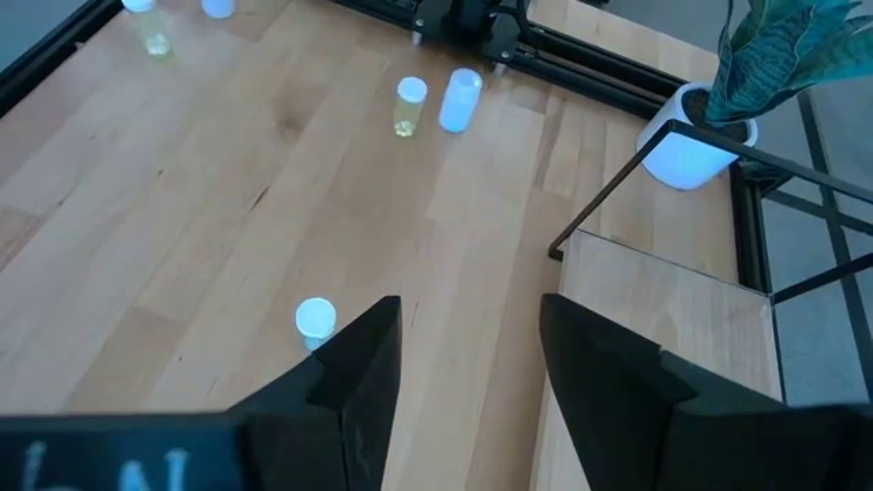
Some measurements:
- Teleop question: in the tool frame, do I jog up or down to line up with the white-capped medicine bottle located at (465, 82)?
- up
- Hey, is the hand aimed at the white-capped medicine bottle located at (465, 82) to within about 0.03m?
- no
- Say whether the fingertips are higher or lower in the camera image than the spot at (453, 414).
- higher
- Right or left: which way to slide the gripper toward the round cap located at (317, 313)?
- left
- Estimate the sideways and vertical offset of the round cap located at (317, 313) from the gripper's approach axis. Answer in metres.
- 0.091m left and 0.093m down
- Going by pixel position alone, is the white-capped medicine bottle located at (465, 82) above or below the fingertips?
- above
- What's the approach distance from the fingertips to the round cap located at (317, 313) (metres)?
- 0.167m
